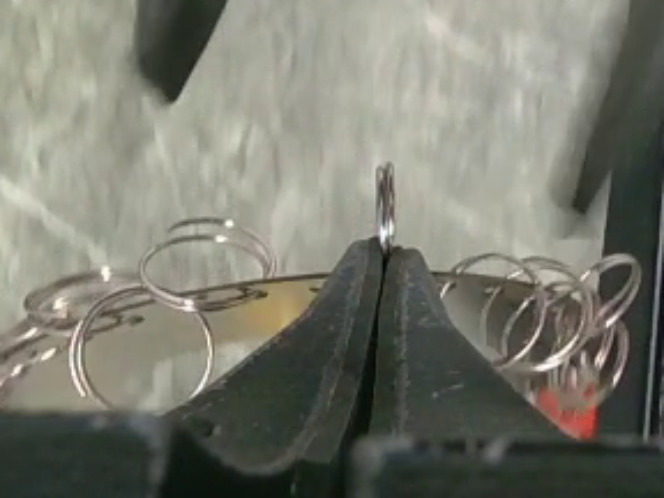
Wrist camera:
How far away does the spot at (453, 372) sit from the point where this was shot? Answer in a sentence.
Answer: The spot at (453, 372) lies at roughly 9.2cm from the camera.
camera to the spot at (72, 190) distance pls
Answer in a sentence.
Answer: Measured from the camera, the spot at (72, 190) is 48.8cm away.
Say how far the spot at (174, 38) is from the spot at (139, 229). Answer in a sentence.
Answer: In the real scene, the spot at (174, 38) and the spot at (139, 229) are separated by 36.2cm, point to point.
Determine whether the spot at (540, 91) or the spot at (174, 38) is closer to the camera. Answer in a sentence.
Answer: Between the spot at (540, 91) and the spot at (174, 38), the lens is nearest to the spot at (174, 38).
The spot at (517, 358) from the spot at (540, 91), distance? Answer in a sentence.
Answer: Between the spot at (517, 358) and the spot at (540, 91), the distance is 16.2cm.
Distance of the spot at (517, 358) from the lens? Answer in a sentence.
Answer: From the viewpoint of this photo, the spot at (517, 358) is 43.8cm away.
